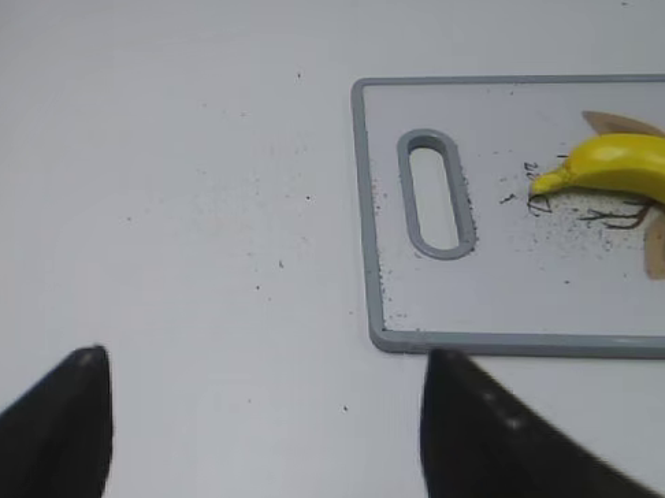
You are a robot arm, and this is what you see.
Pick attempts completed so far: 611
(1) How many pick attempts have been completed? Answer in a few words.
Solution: 611 pick attempts
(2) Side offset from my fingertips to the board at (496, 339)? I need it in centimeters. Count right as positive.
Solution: +12.7
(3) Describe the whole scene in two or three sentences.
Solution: A white board with a grey rim and a handle slot lies on a pale, speckled surface, running off the right side of the view. A yellow banana rests on it, with some tan pieces and dark scraps or marks nearby. Two blurry dark gripper fingers show at the bottom.
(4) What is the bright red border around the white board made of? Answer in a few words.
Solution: The border is grey, not red.
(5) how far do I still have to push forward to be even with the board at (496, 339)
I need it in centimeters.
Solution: 21.8
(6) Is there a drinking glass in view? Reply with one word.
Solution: No
